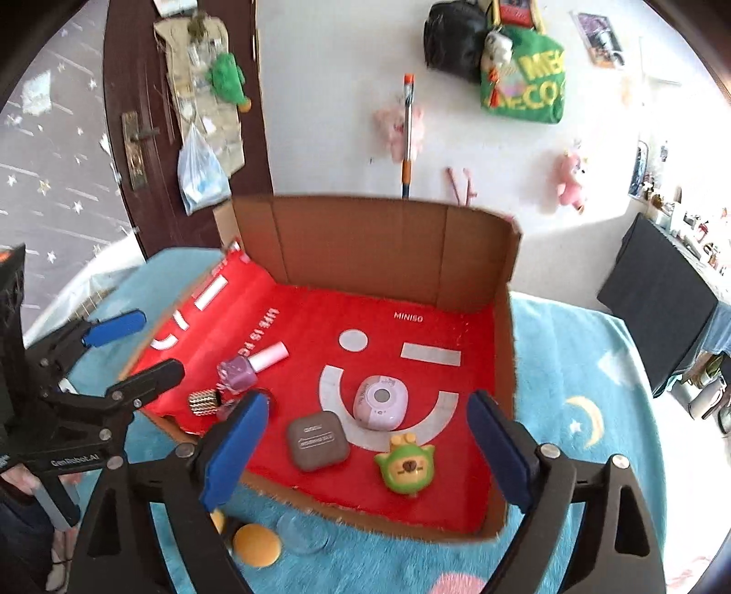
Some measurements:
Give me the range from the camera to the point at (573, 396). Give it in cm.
24cm
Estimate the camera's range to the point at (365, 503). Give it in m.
0.18m
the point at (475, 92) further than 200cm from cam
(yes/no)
No
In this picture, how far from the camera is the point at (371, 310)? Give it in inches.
14in
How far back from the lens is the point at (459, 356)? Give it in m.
0.29m
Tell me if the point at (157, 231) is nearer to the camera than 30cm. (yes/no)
No
